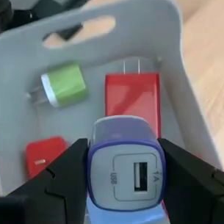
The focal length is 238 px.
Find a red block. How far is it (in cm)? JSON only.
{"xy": [131, 94], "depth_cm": 18.8}
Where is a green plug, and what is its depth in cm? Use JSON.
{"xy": [64, 84], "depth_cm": 20.8}
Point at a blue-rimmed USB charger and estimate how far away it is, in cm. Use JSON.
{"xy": [125, 170], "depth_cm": 8.4}
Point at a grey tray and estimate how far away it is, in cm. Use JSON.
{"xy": [5, 121], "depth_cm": 16.7}
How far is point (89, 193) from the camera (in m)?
0.085
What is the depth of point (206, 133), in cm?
16.7
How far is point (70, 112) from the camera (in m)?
0.224
